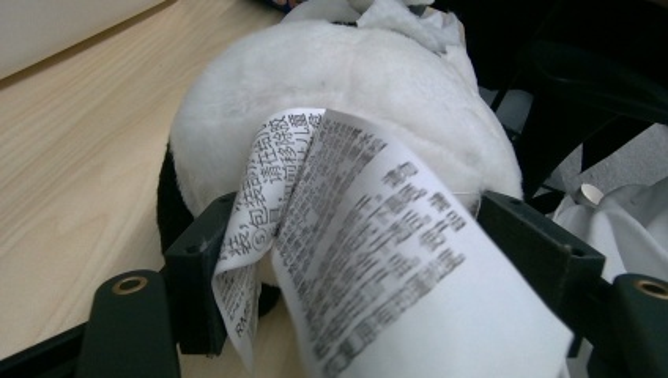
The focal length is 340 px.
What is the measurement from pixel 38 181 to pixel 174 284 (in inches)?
6.93

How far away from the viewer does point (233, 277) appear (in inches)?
3.06

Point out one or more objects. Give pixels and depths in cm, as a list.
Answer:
- printed paper label (371, 237): 5.9 cm

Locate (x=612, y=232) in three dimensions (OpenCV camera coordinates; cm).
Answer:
(24.7, 3.9, 29.9)

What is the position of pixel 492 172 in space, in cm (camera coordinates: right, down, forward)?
(4.5, -0.5, 9.7)

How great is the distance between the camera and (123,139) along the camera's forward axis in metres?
0.218

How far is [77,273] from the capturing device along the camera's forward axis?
16.5 centimetres

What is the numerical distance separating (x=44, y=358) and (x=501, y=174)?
0.115m

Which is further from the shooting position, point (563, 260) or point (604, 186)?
point (604, 186)

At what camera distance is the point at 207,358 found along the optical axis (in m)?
0.156

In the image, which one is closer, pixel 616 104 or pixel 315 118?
pixel 315 118

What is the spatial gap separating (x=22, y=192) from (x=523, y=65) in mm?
464

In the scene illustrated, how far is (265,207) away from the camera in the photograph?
8.1cm

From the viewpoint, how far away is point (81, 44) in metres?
0.260

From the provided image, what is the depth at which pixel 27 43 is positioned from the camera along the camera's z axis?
0.216 metres

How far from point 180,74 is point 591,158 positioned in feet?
4.675

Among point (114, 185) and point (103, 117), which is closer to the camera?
point (114, 185)

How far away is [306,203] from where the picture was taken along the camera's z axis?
0.078 m
